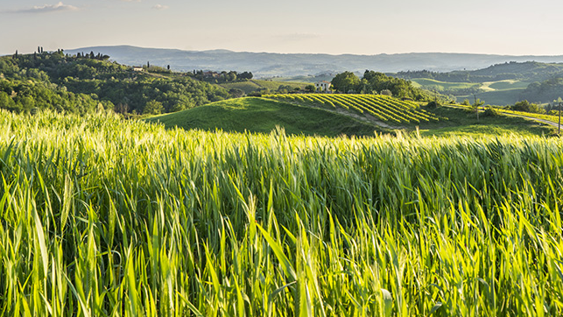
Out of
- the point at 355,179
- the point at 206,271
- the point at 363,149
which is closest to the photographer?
the point at 206,271

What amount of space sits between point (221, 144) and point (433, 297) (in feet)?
10.7

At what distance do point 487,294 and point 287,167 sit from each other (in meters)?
1.96

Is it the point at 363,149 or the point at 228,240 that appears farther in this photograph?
the point at 363,149

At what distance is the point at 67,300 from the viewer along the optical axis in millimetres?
1779

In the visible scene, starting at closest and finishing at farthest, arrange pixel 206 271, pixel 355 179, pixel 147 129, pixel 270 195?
pixel 206 271 → pixel 270 195 → pixel 355 179 → pixel 147 129

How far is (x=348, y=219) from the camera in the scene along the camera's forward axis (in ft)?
9.19

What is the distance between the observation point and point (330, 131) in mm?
65978

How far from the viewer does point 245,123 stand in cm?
7060

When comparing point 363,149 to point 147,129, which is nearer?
point 363,149

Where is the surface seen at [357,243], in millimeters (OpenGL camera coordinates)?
(424, -471, -2026)

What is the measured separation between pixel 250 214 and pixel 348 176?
170 centimetres

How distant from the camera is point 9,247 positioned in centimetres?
169

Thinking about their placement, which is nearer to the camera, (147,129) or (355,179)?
(355,179)

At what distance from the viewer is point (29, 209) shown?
1837 millimetres

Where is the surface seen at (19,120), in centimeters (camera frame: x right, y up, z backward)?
(-605, 88, -810)

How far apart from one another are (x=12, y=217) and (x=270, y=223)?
1.42 meters

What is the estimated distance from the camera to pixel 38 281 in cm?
139

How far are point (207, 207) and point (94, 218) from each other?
684 mm

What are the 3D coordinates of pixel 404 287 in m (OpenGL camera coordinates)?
(0.52, -0.54, -1.54)

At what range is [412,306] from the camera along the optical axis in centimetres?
147

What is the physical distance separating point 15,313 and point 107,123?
28.2 ft

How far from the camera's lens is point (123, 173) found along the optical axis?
10.1 ft
